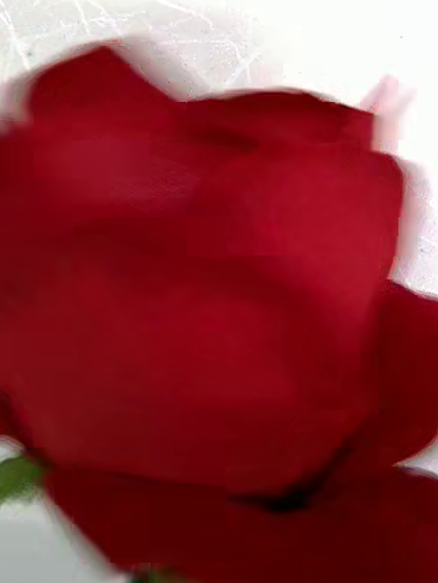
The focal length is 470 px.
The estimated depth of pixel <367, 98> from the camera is 0.105 meters.
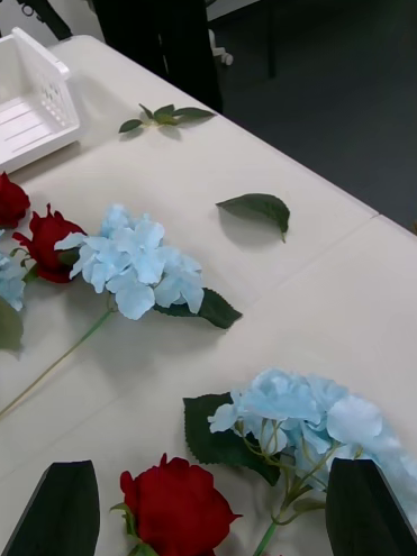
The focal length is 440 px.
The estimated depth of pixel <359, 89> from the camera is 2.001 meters.
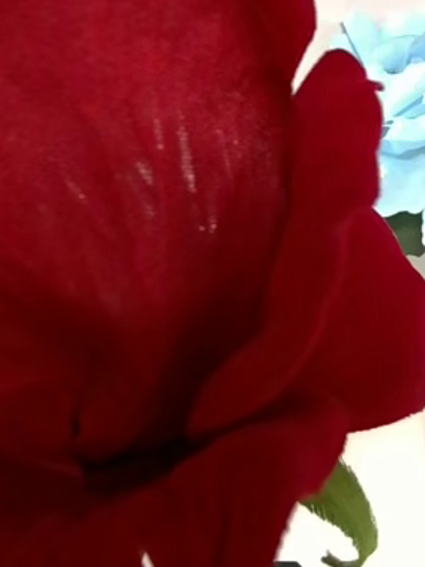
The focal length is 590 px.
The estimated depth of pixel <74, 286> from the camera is 0.082 meters.
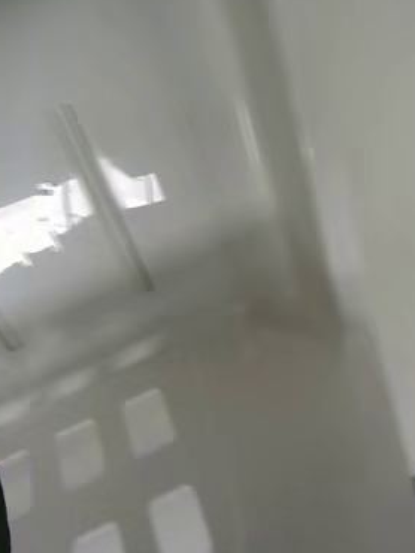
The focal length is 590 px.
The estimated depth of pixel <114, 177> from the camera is 0.181 meters.
